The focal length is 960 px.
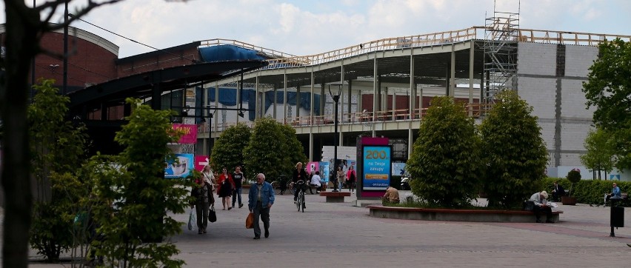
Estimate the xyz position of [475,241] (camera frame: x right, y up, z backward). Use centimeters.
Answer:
(348, -234, -2084)

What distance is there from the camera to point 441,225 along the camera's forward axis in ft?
87.5

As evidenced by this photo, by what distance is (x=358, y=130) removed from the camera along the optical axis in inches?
2744

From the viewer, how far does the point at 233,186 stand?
35.0 meters

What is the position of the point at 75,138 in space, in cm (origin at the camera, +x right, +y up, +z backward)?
(-364, -6, -1459)

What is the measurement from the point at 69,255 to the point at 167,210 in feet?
16.3

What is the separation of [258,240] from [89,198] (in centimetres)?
848

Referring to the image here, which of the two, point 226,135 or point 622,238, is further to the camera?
point 226,135

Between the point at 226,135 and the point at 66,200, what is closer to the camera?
the point at 66,200

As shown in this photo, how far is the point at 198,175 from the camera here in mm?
12367

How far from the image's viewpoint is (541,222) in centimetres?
2938

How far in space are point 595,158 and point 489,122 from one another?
102 feet

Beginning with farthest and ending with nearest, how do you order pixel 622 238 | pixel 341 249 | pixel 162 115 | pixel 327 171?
pixel 327 171 > pixel 622 238 > pixel 341 249 > pixel 162 115

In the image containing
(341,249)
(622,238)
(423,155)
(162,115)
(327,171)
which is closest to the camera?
(162,115)

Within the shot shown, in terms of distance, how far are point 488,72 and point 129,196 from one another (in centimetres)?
4998

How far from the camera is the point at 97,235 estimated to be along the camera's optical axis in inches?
467

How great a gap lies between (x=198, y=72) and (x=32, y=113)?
6989 millimetres

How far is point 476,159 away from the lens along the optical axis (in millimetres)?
29125

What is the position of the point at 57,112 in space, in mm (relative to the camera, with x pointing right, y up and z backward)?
(-3860, 316, -14367)

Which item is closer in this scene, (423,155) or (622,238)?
(622,238)

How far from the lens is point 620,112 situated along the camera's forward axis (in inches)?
2121

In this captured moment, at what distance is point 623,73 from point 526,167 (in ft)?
89.6

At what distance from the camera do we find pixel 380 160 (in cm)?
3728
